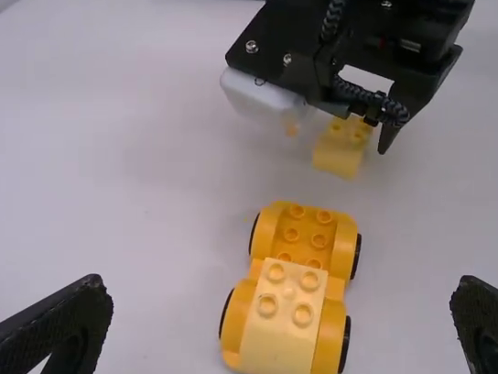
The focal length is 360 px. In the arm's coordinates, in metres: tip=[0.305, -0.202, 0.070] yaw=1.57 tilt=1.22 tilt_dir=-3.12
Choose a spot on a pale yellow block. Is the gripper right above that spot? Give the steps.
Pale yellow block: pixel (280, 337)
Spot straight below the gripper: (291, 371)
Error right in the image ≈ -0.004 m
Error up in the image ≈ 0.011 m
Image right, in the arm's axes = (cos(yaw), sin(yaw)) = (cos(1.57), sin(1.57)) = (0.001, 1.000)
Image up, in the arm's axes = (-sin(yaw), cos(yaw)) = (-1.000, 0.001)
Move = error right × image right + error up × image up = -0.004 × (0.001, 1.000) + 0.011 × (-1.000, 0.001) = (-0.011, -0.004) m
Goal = tip + move = (0.305, -0.202) + (-0.011, -0.004) = (0.294, -0.206) m
Length of the move = √((-0.011)² + (-0.004)²) = 0.012 m
Lined up (within 0.02 m)? 0.012 < 0.02, so yes
